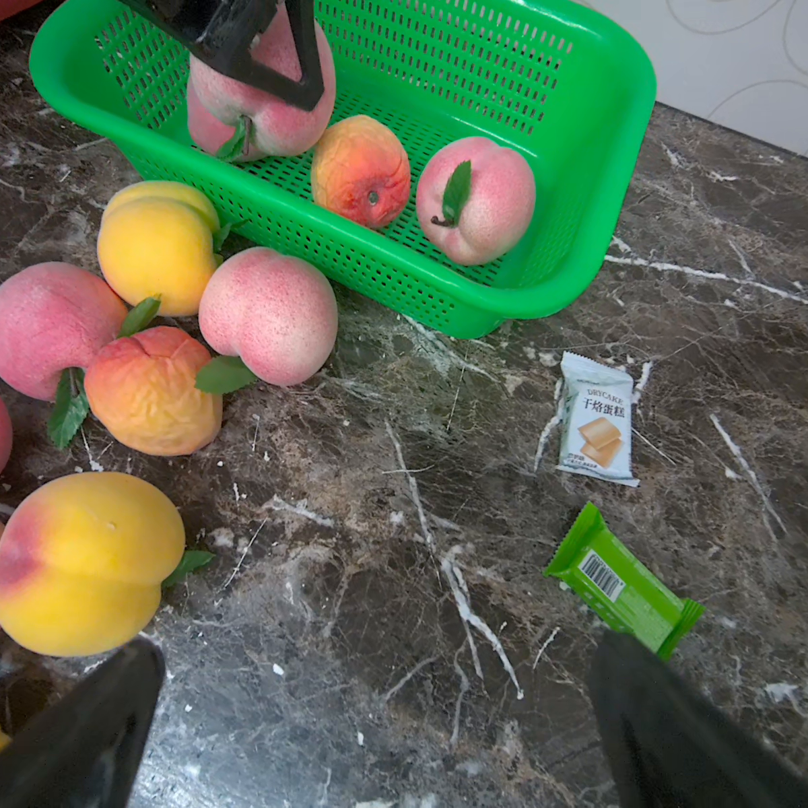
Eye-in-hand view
In the wrist camera image, does the gripper need to move up or down to point straight at the pink peach at <268, 119>?
Answer: Up.
Is the white snack packet at <596, 420> inside 50 centimeters of the manipulator's finger tips?
Answer: Yes.
side-to-side offset of the pink peach at <268, 119> from fingertips
I need it in centimeters.
Answer: 7 centimeters left.
